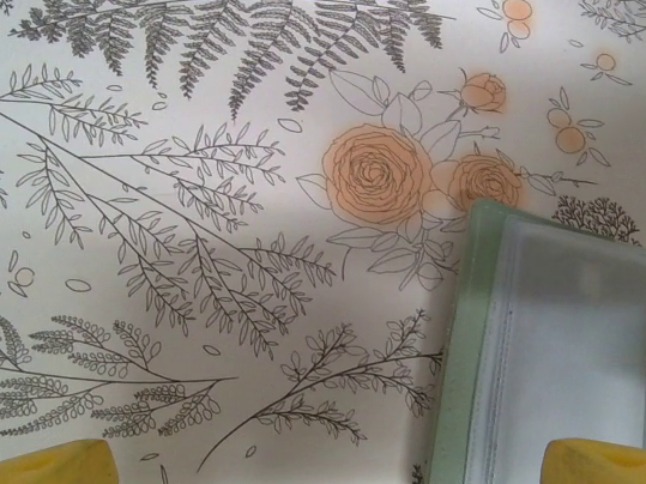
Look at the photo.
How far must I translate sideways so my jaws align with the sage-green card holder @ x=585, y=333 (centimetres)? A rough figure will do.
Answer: right: 8
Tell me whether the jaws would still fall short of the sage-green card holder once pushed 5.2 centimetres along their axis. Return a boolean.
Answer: True
